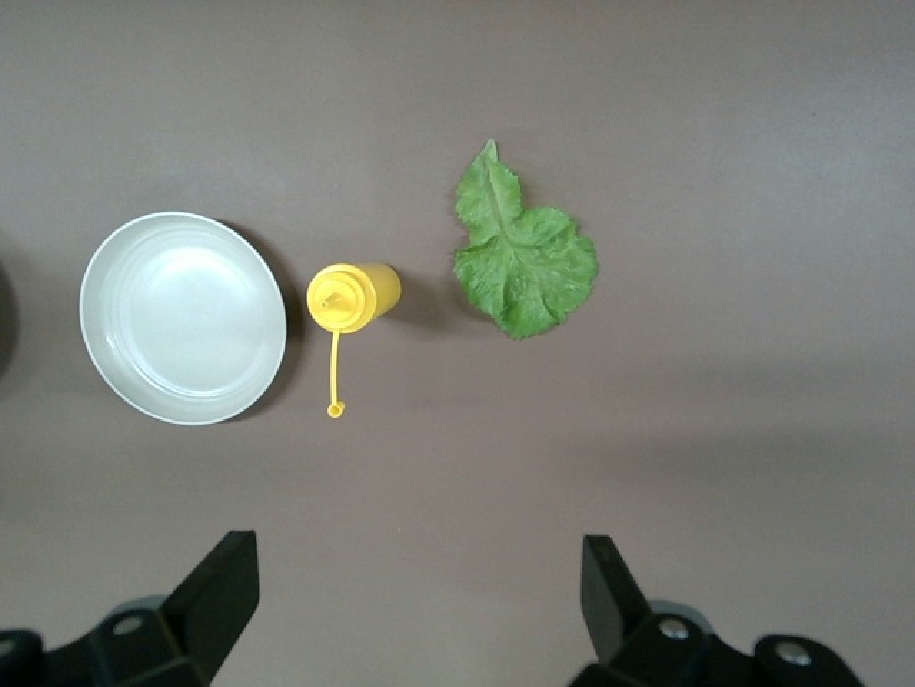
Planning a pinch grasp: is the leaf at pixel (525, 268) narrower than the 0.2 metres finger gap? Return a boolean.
true
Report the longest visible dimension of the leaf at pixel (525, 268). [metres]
about 0.144 metres
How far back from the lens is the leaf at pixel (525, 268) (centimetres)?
about 49.1 centimetres
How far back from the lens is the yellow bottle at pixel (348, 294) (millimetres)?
about 363 millimetres
